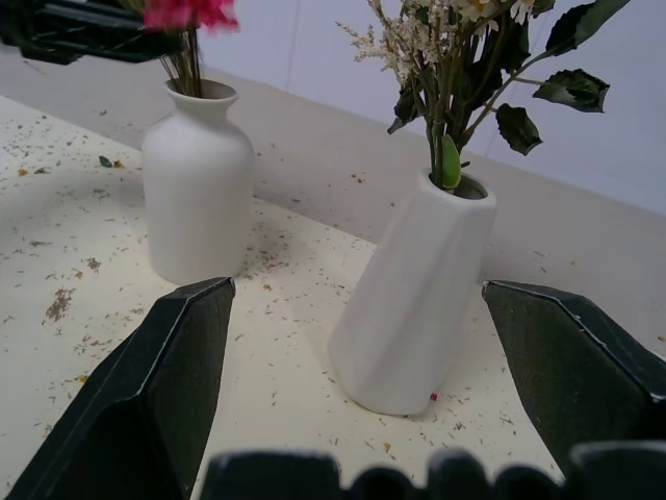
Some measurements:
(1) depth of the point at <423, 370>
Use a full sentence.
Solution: The z-distance from the camera to the point at <423, 370> is 22.1 cm.
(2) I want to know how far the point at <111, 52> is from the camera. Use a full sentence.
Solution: Looking through the camera, the point at <111, 52> is about 22.0 cm away.
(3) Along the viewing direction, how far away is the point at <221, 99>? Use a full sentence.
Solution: The distance from the camera to the point at <221, 99> is 24.6 cm.
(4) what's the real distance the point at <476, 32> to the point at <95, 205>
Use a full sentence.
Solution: The segment joining the point at <476, 32> and the point at <95, 205> has a length of 32.9 cm.
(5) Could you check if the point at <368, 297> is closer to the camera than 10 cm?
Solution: no
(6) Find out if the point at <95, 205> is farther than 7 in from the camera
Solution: yes
